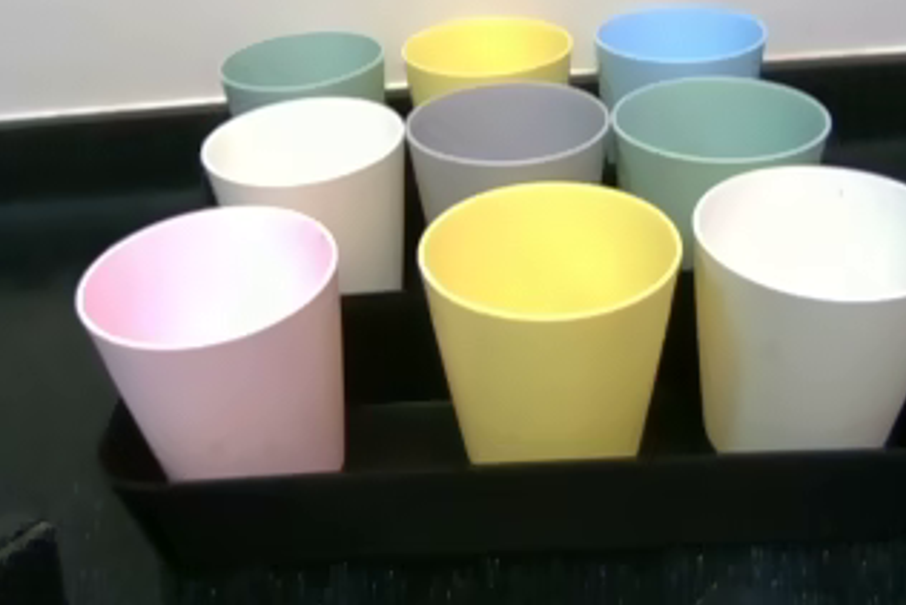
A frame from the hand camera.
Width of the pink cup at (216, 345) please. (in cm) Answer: Approx. 7.1 centimetres
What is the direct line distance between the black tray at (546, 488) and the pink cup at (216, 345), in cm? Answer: Approx. 10.6 centimetres
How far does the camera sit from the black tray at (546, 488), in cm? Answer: Approx. 28.0 centimetres
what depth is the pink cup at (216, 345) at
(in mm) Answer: Approx. 257 millimetres
